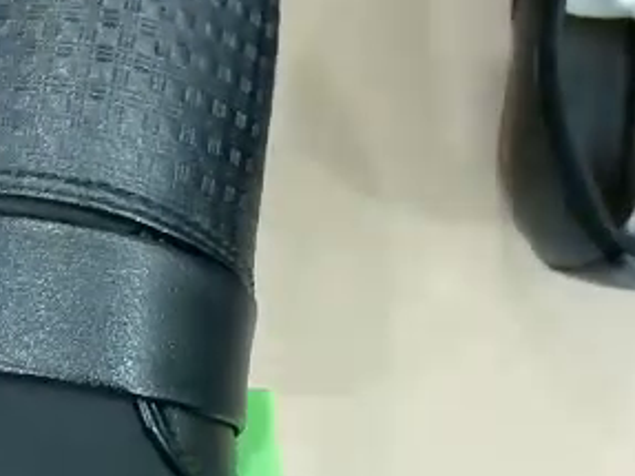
Query: I want to know how far the gripped shoe near (78, 1) is from the camera. (in centimetres)
Result: 10
Query: I want to know how far the point at (552, 288) is from the camera. (in centimetres)
Result: 32
Query: I want to know how far the point at (456, 147) is from the camera. (in centimetres)
Result: 31
Query: I want to know how far the point at (189, 160) is from the camera. (in centimetres)
Result: 10
Query: I want to know how far the point at (545, 136) is from the camera. (in centimetres)
Result: 23
Query: I want to know how far the point at (560, 313) is from the camera. (in centimetres)
Result: 32
